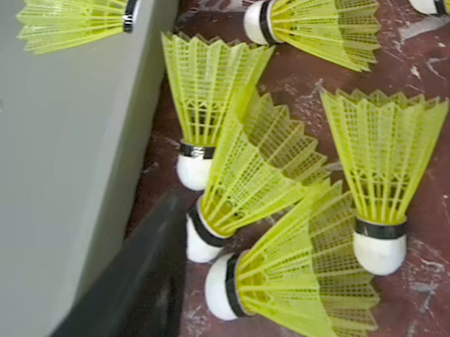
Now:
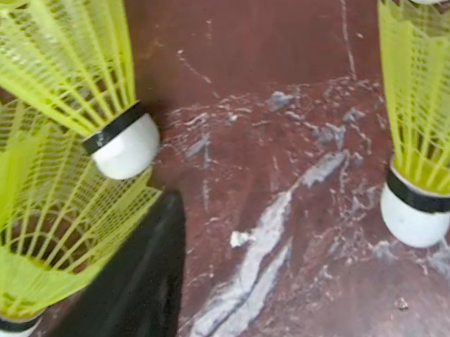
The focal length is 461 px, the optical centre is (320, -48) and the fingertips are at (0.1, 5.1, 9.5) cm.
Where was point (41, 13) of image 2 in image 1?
[387, 120]
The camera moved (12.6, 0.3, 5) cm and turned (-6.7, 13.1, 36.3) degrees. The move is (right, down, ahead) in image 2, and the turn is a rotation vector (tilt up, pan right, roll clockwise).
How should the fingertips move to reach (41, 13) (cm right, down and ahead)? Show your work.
Match in image 1: (387, 120)
Lens distortion: small
Without the rotation = (387, 120) rotated by (6.7, -13.1, -36.3) degrees = (353, 24)
Shift in x = 353 - 41 = 312 px
Pixels from centre = 353 - 320 = 33 px
Depth = (focal length × move right - pixels from centre × move ahead) / shift = (461 × 12.6 - 33 × 5) / 312 = (5808.6 - 165) / 312 = 5643.6 / 312 = 18.1 cm
Right of the camera = (x - centre x) × depth / focal length = (41 - 320) × 18.1 / 461 = -11.0 cm
Down from the camera = (y - centre y) × depth / focal length = (13 - (-48)) × 18.1 / 461 = 2.4 cm
From the fingertips = (right, down, depth) - fingertips = (-11.0, 2.4, 18.1) - (0.1, 5.1, 9.5) = (-11.1, -2.7, 8.6) cm
Between the fingers? no
